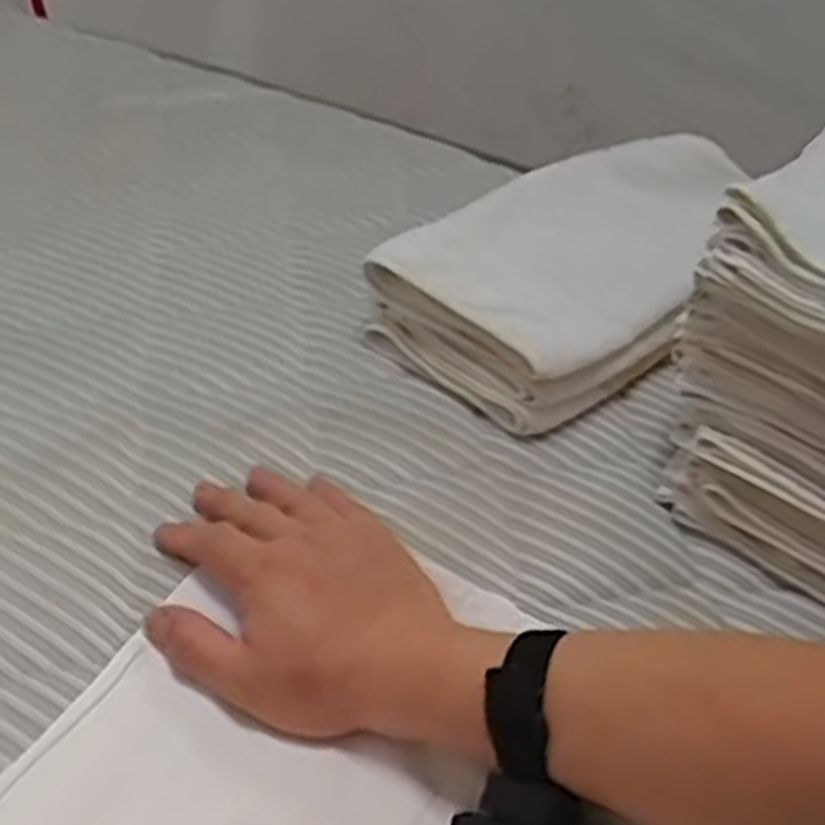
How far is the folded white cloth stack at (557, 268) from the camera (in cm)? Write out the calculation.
Edge pixels: (389, 351), (746, 178)
Actual size ≈ 29.6 cm
Apparent size = √((746 − 389)² + (351 − 178)²) = 397 px
Focal length ≈ 1040 px
Distance = focal length × actual size / apparent size = 1040 × 29.6 / 397 = 77.5 cm
